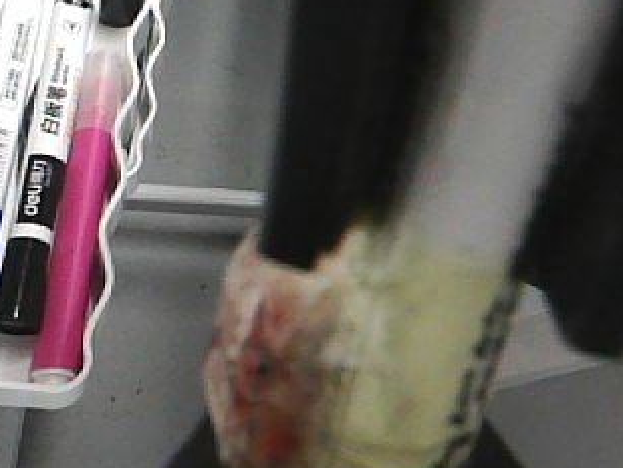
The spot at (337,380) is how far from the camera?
3.1 inches.
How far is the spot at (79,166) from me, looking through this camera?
14.5 inches.
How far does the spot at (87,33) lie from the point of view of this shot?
15.6 inches.
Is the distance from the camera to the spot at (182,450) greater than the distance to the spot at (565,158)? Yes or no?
Yes.
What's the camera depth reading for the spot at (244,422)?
3.4 inches.
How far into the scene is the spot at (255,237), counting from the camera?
3.3 inches.
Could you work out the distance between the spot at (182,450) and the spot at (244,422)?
0.5 inches.
